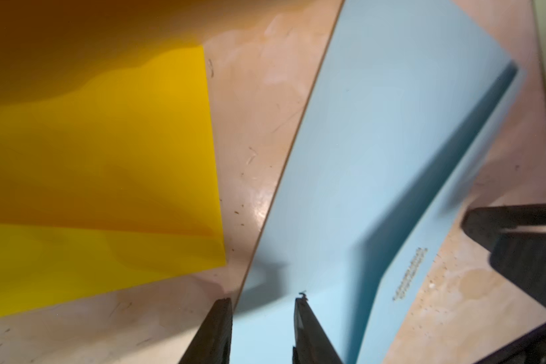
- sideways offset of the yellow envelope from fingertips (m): 0.06 to the left
